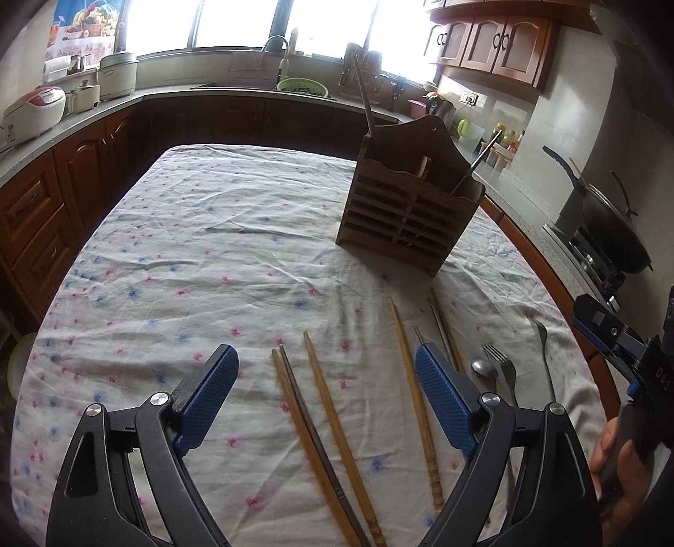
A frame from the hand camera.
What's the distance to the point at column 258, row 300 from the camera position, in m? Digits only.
0.240
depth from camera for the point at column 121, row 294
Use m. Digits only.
0.200
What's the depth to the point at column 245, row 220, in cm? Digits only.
32.1
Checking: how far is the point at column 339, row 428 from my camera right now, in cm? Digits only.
17.1
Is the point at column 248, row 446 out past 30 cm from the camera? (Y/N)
N.
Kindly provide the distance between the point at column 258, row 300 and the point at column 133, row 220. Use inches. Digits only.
8.7
